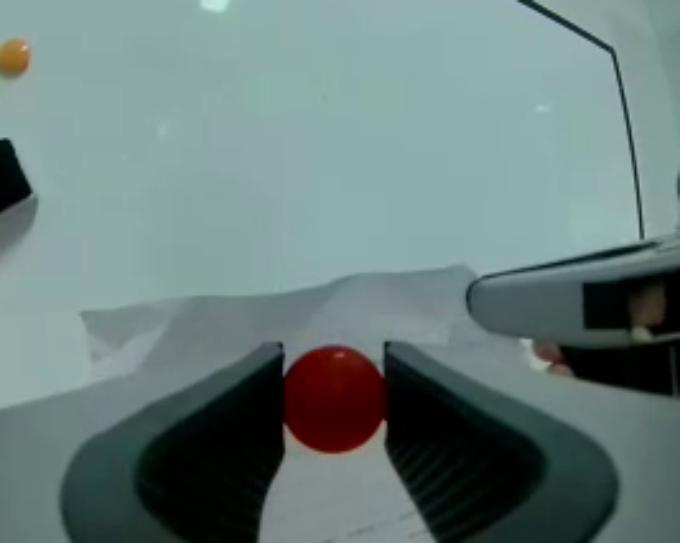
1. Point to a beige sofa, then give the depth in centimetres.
not visible
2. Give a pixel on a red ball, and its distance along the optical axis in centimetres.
x=332, y=401, 10.1 cm
